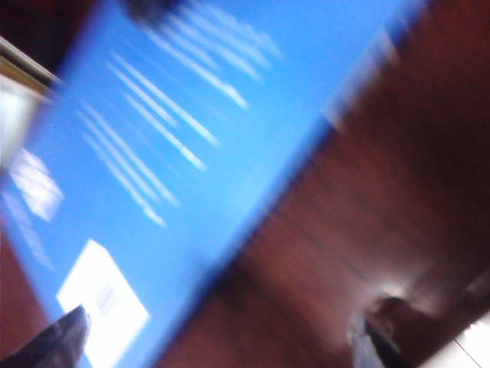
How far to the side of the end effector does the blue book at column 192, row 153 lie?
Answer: left 2.0 centimetres
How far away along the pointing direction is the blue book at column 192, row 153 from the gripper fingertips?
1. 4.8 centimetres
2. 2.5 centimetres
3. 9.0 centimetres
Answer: 3
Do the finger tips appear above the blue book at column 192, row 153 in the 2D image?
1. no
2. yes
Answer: 1
